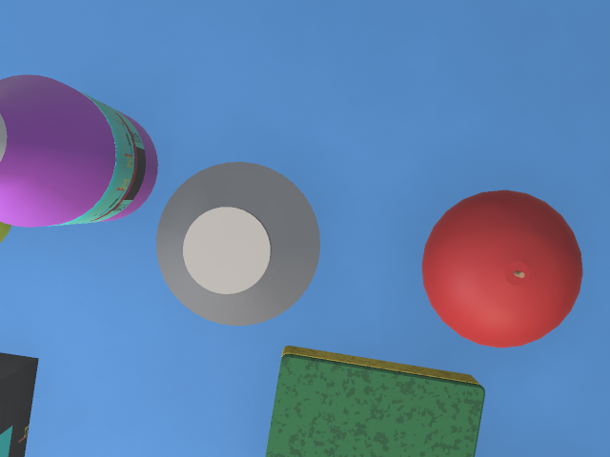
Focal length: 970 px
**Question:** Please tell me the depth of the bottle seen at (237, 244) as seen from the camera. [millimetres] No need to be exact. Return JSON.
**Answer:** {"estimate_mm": 332}

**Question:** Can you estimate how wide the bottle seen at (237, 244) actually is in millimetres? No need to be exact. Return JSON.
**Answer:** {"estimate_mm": 65}

